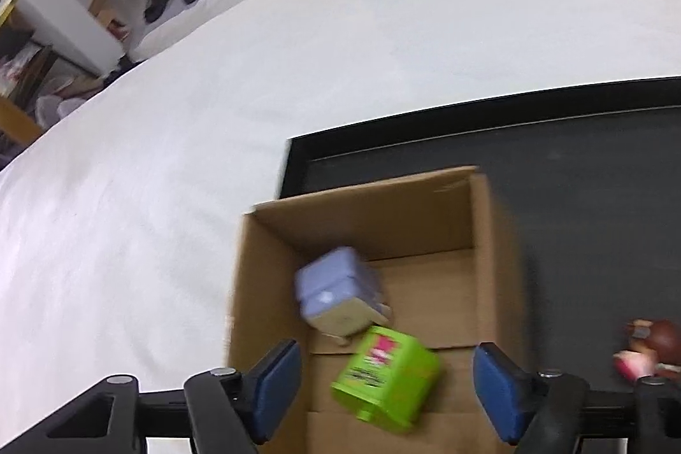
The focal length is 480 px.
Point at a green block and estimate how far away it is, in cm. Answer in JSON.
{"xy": [385, 384], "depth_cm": 26.3}
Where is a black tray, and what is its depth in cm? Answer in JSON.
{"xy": [660, 197], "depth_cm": 30.0}
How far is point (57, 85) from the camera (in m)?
1.415
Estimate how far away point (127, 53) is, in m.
1.766
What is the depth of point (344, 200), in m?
0.276
